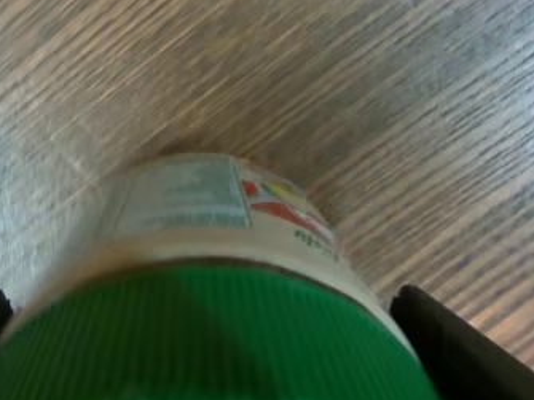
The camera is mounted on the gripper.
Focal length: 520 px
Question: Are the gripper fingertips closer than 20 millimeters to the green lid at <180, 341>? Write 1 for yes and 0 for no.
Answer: 0

